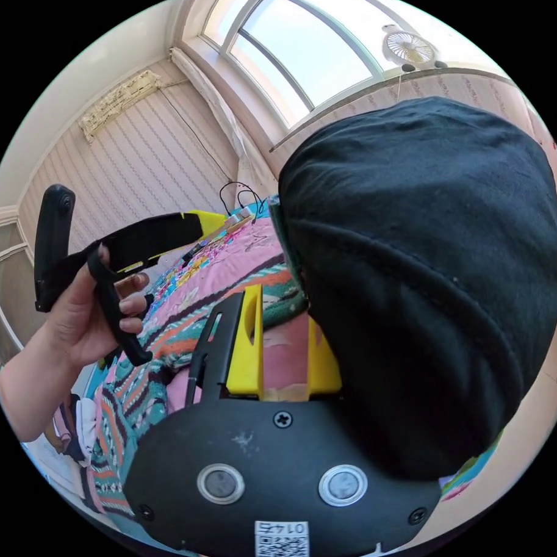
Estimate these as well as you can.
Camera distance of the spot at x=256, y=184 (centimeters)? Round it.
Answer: ~161 cm.
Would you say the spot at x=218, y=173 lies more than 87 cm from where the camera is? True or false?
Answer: True.
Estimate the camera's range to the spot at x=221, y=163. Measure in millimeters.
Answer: ~1562 mm.
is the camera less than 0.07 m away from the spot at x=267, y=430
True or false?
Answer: True.
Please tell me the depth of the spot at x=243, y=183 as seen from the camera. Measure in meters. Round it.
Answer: ~1.58 m.
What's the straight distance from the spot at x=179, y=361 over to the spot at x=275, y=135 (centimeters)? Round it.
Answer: ~178 cm.
